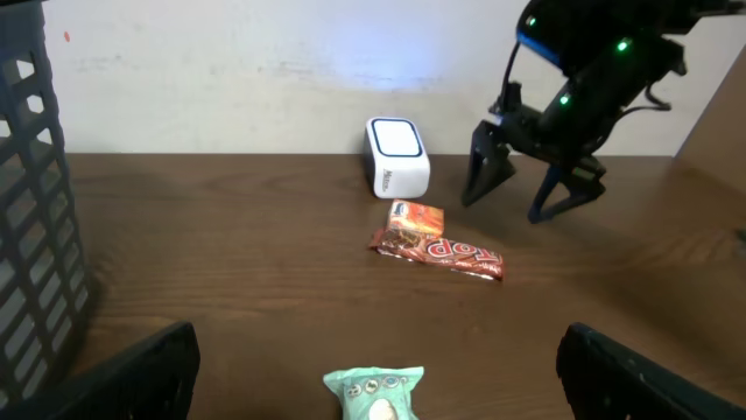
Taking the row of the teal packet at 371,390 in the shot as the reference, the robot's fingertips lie above it.
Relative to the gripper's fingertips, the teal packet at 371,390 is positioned 3 millimetres left, 190 millimetres down and 137 millimetres forward.
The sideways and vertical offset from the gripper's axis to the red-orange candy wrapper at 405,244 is 37 millimetres right and 179 millimetres down.
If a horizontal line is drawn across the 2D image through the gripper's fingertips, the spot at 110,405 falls below it.
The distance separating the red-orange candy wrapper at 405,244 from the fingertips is 390 millimetres.
